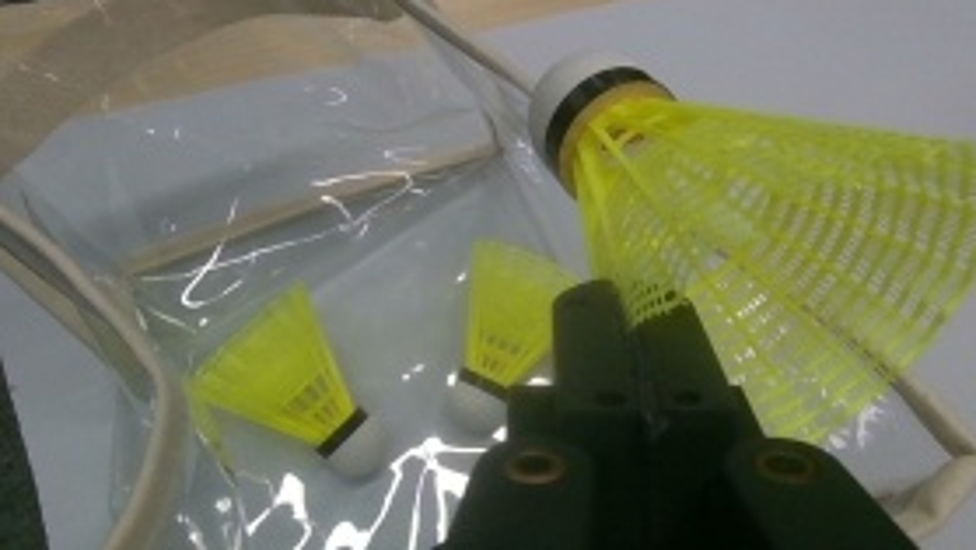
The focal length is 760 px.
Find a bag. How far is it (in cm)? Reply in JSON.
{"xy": [201, 120], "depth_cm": 38.1}
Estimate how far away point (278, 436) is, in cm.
32.9
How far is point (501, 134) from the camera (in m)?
0.415
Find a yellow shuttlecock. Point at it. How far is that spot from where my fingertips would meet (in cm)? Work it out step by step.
Where the fingertips would meet: pixel (612, 341), depth ~ 11.2 cm
Yellow shuttlecock: pixel (271, 376), depth ~ 30.3 cm
Forward = object depth - fingertip depth = 30.3 - 11.2 = 19.1 cm
Right of the fingertips ~ -11.8 cm
Down from the fingertips ~ 2.5 cm
Distance = sqrt(forward**2 + right**2 + down**2) = sqrt(19.1**2 + (-11.8)**2 + 2.5**2) = 22.6 cm
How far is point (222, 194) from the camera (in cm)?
36.7
